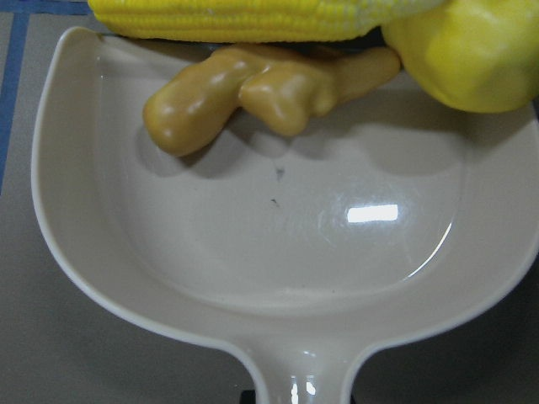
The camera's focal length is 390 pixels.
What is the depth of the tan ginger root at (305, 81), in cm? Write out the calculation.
Real span ≈ 13.2 cm
Endpoints: (143, 112), (399, 64)
Span in the image = √((399 − 143)² + (112 − 64)²) = 260 px
Distance from the camera = focal length × real span / span in the image = 390 × 13.2 / 260 = 19.8 cm
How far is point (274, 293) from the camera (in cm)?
20.6
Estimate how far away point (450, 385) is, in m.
0.214
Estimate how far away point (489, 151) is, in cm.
20.5
